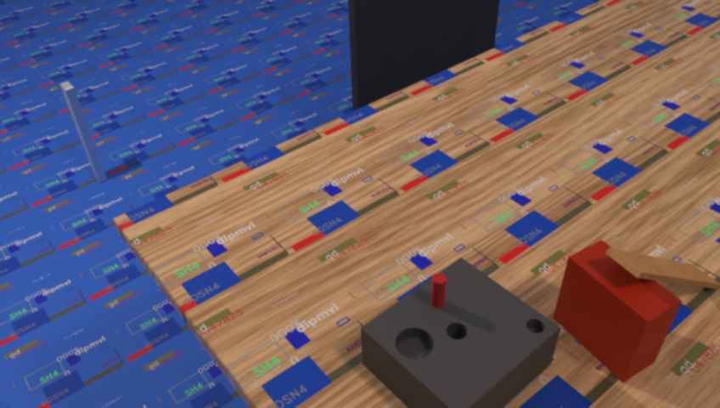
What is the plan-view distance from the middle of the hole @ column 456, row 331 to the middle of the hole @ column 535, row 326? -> About 0.086 meters.
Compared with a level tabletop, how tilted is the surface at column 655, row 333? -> About 90°.
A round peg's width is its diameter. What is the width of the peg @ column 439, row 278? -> About 0.015 meters.
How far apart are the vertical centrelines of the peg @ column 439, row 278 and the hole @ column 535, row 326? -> About 0.109 meters.
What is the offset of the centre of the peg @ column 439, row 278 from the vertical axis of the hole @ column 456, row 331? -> About 0.044 meters.
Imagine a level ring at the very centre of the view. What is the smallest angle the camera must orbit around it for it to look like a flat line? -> About 40°.
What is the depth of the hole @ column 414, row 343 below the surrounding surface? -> About 0.017 meters.
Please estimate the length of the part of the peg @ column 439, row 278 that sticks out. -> About 0.041 meters.
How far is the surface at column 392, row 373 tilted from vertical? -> About 0°.
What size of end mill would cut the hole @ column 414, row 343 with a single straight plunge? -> About 0.041 meters.
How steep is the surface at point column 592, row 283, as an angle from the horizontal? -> About 89°.
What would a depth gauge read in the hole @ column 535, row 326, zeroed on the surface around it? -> About 0.015 meters.
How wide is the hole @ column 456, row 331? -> About 0.023 meters.
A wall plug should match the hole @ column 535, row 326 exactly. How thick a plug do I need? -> About 0.020 meters.
